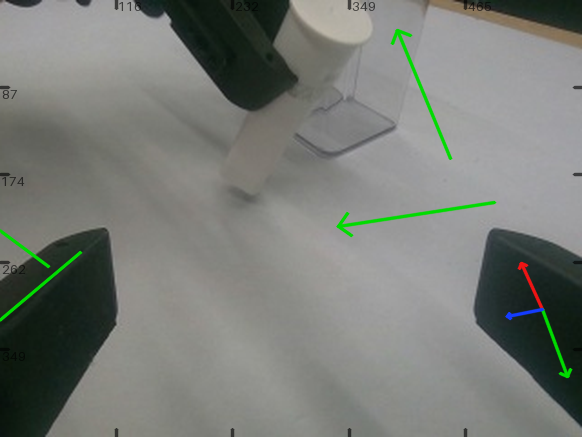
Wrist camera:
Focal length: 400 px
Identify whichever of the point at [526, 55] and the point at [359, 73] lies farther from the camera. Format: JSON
{"value": "point at [526, 55]"}
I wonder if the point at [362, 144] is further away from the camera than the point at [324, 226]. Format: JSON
{"value": true}
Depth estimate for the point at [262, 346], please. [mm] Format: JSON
{"value_mm": 140}
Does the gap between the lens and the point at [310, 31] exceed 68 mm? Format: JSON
{"value": true}
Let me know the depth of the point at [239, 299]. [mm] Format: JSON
{"value_mm": 153}
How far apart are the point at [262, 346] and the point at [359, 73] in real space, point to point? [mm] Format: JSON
{"value_mm": 149}
